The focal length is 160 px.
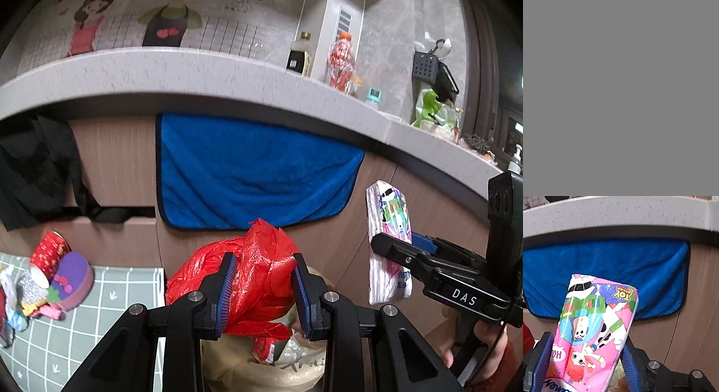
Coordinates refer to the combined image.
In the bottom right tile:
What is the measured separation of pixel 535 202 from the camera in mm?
688

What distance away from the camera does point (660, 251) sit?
26.2 cm

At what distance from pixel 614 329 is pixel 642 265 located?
0.622ft

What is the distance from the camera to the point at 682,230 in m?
0.243

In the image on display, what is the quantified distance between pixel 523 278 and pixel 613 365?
29.1 centimetres

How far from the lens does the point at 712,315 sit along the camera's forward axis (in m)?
0.263

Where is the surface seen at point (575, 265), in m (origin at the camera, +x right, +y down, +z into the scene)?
(-0.084, -0.054, 0.275)

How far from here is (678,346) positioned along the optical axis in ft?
1.216

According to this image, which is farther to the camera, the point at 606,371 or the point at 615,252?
the point at 615,252

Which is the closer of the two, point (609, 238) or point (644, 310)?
point (609, 238)

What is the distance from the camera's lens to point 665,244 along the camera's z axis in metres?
0.257

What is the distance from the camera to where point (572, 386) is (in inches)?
3.51

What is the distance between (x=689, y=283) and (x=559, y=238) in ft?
0.871

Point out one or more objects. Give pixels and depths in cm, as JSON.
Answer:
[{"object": "Kleenex tissue pack", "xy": [593, 340], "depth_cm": 10.0}]

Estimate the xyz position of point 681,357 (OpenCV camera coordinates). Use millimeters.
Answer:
(175, 170, 380)

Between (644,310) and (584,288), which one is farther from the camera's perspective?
(644,310)

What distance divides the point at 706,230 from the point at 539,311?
0.391m

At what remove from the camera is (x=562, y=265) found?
0.902ft
